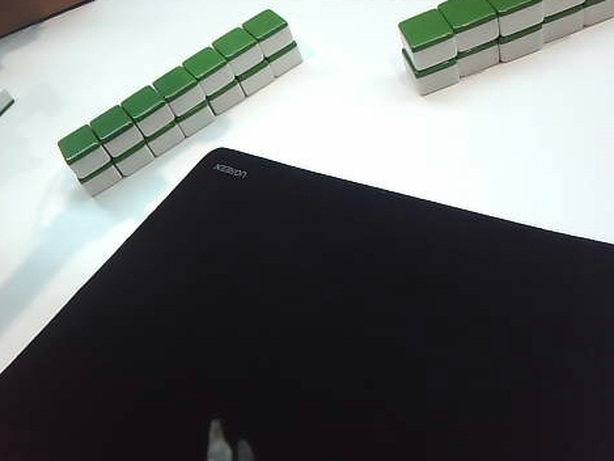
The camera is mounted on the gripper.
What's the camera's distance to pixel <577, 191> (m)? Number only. 0.368
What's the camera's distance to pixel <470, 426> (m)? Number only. 0.294
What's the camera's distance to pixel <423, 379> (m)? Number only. 0.317
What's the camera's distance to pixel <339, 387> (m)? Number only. 0.329
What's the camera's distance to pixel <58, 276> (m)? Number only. 0.477
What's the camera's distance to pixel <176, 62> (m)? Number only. 0.657
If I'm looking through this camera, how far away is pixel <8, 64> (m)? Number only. 0.823
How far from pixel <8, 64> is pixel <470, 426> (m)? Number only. 0.796
